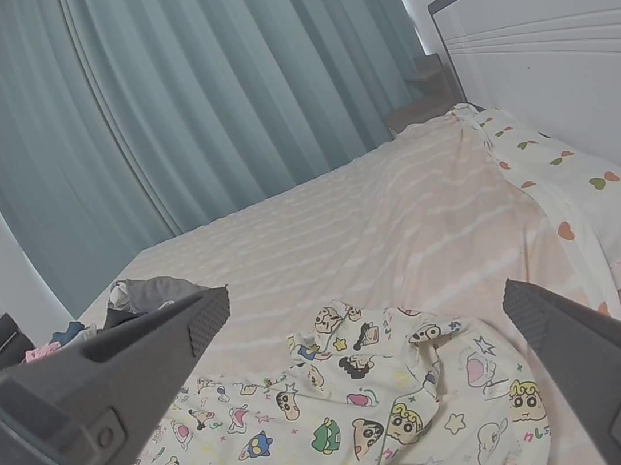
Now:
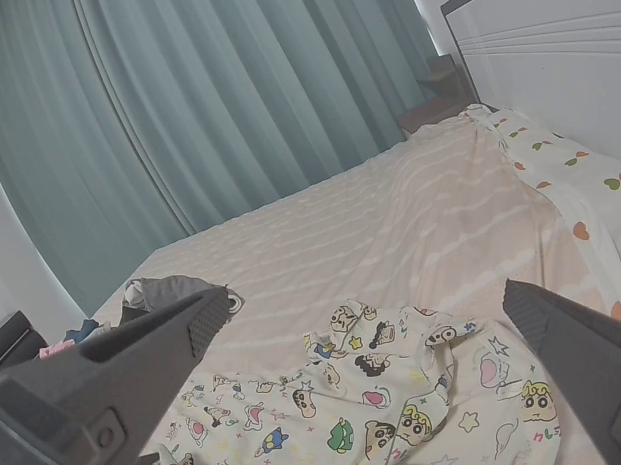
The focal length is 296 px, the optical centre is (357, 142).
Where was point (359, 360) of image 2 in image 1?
[343, 362]
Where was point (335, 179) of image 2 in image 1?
[321, 179]
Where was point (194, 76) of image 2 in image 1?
[179, 75]
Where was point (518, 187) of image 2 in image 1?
[503, 186]
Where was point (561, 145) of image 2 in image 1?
[546, 144]
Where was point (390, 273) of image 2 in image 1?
[374, 273]
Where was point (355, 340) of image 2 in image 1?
[339, 341]
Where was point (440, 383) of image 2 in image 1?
[428, 380]
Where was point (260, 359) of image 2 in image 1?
[244, 361]
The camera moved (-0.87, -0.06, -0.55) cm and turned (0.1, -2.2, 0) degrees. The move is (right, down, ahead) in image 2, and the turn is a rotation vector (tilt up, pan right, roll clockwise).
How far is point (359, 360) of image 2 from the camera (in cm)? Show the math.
Same point in image 1: (343, 362)
Lens distortion: too large to triangulate
Depth ≈ 34.6 cm
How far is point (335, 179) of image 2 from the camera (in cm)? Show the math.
Same point in image 1: (321, 179)
Lens distortion: small
With the camera's turn undone = (321, 179) rotated by (-0.1, 2.2, 0) degrees = (332, 179)
Shift in x = 332 − 335 = -3 px, too small to triangulate
Depth ≈ 126.2 cm
